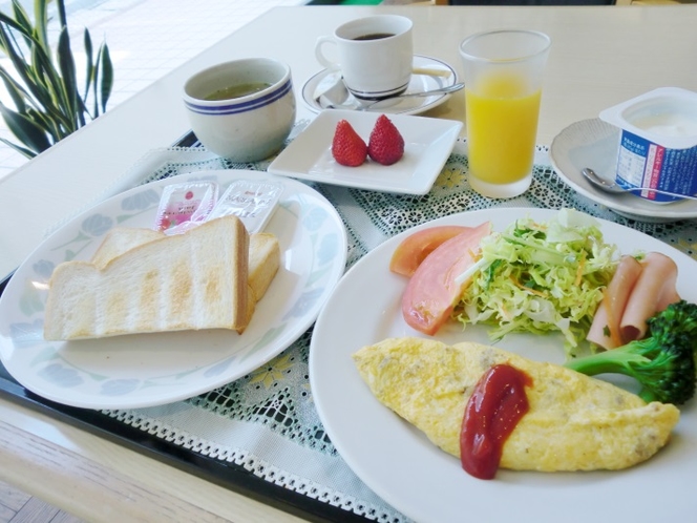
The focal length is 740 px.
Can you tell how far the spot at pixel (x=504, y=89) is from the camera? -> around 19.6 in
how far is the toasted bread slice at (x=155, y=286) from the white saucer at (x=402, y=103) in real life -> around 11.6 in
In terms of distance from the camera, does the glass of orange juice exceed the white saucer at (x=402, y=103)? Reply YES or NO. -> NO
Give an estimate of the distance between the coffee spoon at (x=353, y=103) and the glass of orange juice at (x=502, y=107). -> around 7.8 in
